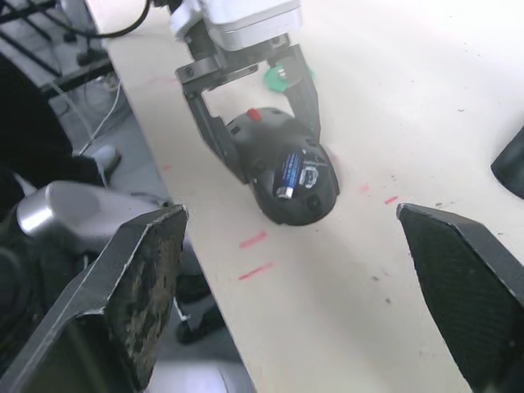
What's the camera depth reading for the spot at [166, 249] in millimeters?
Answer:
81
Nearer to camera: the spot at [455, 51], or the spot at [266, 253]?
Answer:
spot at [266, 253]
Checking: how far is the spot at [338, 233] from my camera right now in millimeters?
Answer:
206
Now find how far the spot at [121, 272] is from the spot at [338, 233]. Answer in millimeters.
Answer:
165
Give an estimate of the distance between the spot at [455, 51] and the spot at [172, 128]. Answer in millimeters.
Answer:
274
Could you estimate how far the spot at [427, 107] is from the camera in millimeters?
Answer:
261
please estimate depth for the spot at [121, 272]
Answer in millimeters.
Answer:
60
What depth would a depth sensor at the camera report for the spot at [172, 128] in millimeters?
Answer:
275
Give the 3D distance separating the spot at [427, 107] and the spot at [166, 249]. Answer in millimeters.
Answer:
257
